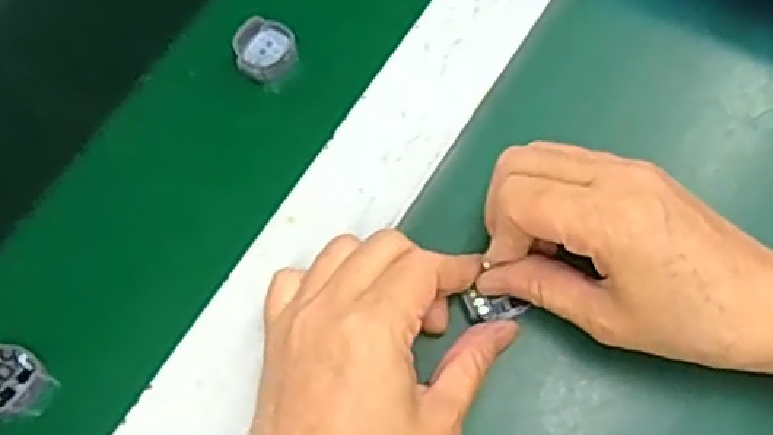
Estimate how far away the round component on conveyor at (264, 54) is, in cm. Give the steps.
Edge pixels: (264, 17), (264, 85)
Actual span ≈ 3.2 cm
Span in the image = 85 − 17 = 68 px
Focal length ≈ 860 px
Distance from the camera = focal length × actual span ÷ span in the image = 860 × 3.2 ÷ 68 = 40.5 cm
